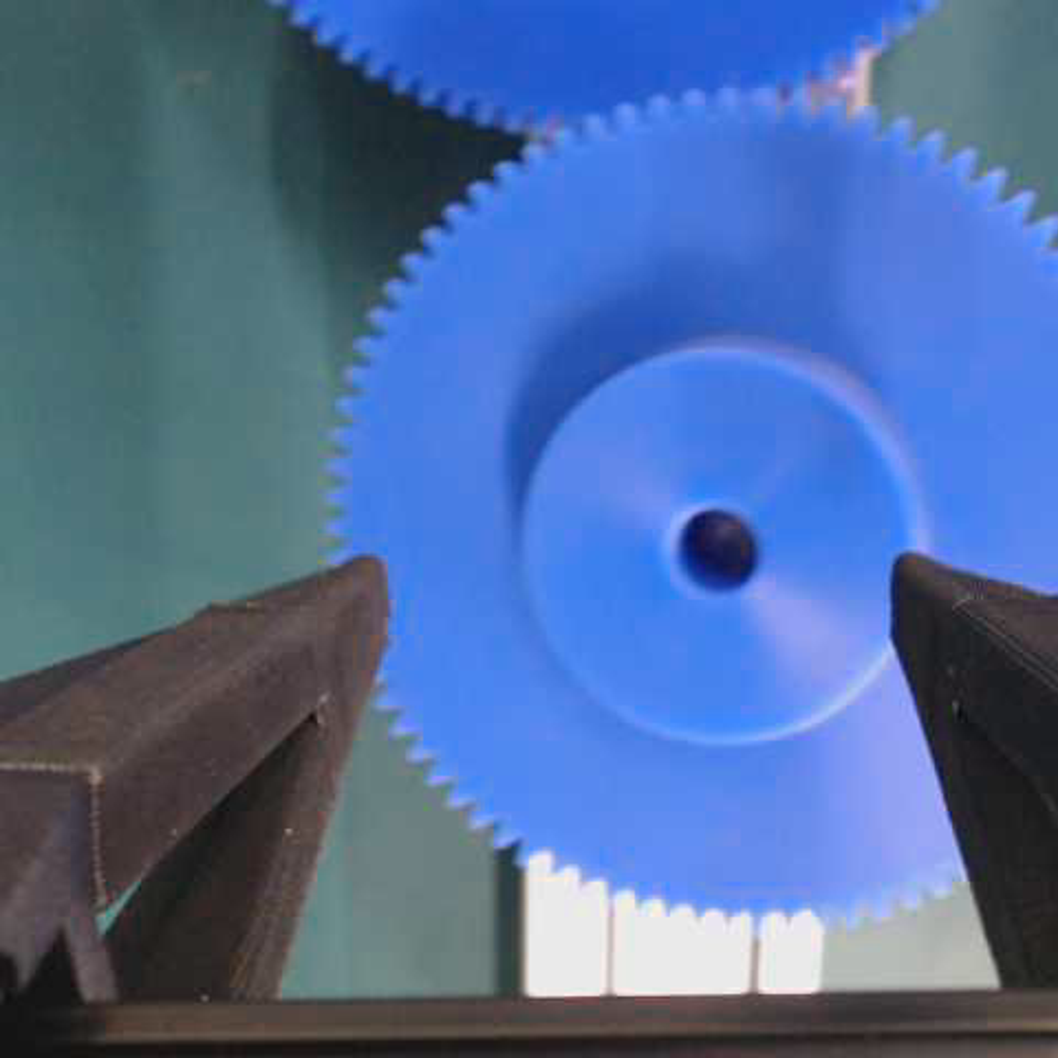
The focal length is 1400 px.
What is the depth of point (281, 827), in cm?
13.5
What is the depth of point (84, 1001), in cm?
9.5
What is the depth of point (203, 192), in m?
0.297
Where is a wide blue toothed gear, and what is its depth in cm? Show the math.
Pixel: (737, 351)
Edges: (484, 821), (992, 175)
Size in the image = √((992 - 484)² + (821 - 175)²) = 822 px
Physical size ≈ 13.0 cm
Depth = focal length · physical size / size in the image = 1400 · 13.0 / 822 = 22.1 cm
